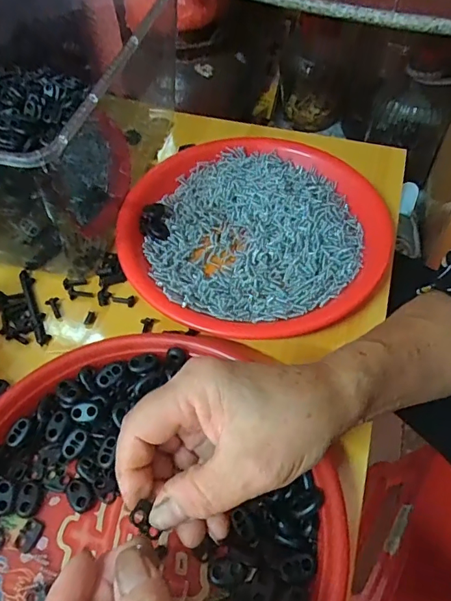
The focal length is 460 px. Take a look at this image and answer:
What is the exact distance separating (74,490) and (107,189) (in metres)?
0.261

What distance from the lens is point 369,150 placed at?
49.7cm

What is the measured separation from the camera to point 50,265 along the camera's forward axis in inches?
15.35

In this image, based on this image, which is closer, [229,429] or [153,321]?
[229,429]

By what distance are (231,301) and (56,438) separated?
157mm

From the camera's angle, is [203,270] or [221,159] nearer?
[203,270]

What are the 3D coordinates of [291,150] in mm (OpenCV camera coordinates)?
(66, -151, 461)

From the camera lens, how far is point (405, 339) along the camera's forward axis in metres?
0.276

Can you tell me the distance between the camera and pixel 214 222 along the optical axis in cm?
41.4

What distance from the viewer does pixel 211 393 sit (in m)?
0.206

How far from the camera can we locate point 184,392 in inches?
8.20

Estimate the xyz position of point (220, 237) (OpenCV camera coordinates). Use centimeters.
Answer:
(-0.4, -5.7, 41.0)

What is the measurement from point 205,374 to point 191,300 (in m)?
0.154

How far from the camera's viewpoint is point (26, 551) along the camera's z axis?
274 millimetres

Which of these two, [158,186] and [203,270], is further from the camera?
[158,186]

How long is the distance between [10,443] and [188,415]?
160 millimetres

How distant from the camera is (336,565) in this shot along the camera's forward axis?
0.830 feet

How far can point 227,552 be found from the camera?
0.264 metres

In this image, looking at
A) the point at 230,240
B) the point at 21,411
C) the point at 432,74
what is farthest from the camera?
the point at 432,74

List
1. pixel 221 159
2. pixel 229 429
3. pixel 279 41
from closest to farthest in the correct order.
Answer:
1. pixel 229 429
2. pixel 221 159
3. pixel 279 41

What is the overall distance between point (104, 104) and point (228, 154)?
14.0 centimetres

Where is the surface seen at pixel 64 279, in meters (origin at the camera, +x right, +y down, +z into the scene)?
(-0.137, -0.018, 0.388)

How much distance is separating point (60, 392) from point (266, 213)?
0.222 meters
